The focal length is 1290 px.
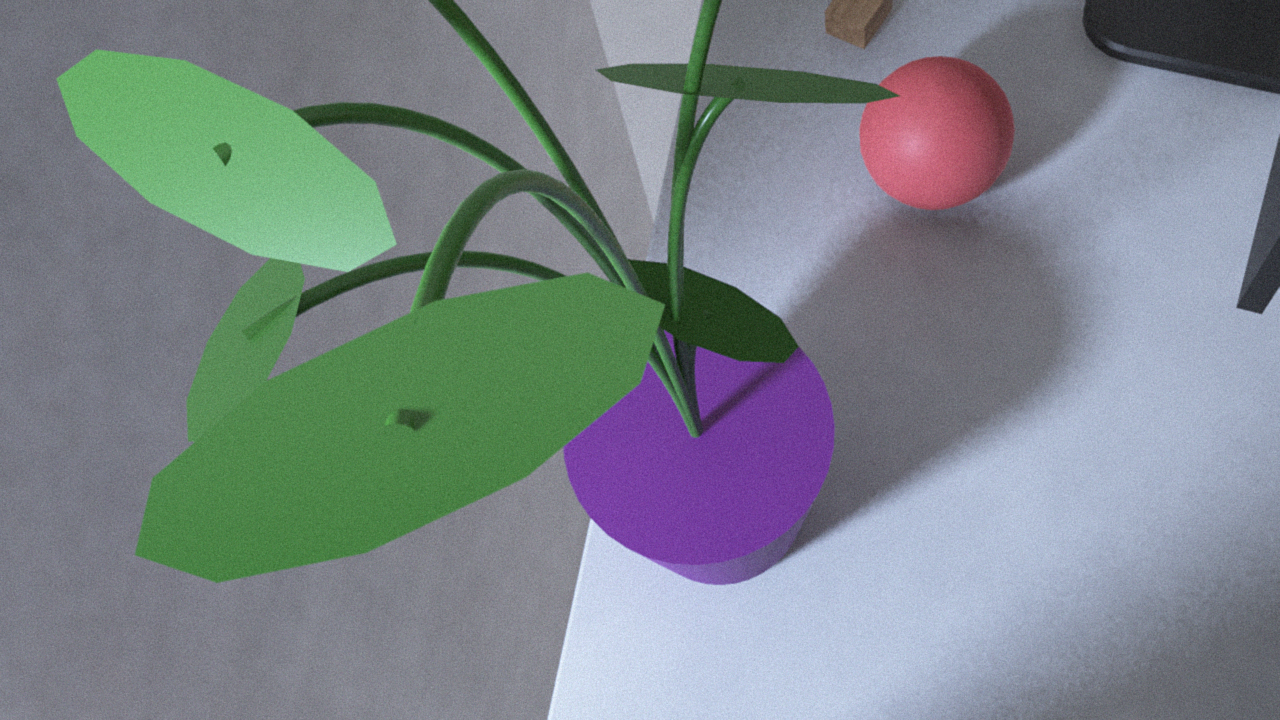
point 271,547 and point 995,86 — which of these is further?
point 995,86

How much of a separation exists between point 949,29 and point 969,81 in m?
0.100

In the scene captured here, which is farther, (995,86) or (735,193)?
(735,193)

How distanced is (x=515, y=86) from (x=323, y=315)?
1.543 feet

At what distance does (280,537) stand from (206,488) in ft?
0.037

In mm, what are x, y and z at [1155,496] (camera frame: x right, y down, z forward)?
(210, 56, 527)

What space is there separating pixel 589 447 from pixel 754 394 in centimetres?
6.4

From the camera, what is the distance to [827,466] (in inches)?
18.09

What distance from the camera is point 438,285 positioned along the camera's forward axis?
179 mm

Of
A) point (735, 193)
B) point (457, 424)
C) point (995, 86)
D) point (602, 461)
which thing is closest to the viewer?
point (457, 424)

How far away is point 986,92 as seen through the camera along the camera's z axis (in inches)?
21.46

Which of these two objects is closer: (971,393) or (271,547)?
(271,547)

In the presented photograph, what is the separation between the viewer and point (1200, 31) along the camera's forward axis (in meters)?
0.599

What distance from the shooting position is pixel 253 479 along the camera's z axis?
0.168 meters

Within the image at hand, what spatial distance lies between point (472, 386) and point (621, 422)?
31.1 cm

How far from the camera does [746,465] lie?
46.4 centimetres

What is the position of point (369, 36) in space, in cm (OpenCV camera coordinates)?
(-15.5, -18.6, 74.3)

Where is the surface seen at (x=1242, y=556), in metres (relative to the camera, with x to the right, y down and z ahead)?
(0.238, 0.078, 0.512)

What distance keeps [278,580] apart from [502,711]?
49.2 centimetres

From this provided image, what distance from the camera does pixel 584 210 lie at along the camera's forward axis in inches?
10.68

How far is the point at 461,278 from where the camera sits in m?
0.932

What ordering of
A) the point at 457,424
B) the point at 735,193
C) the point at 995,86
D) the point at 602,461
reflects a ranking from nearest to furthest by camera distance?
the point at 457,424 < the point at 602,461 < the point at 995,86 < the point at 735,193

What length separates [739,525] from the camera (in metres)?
0.456
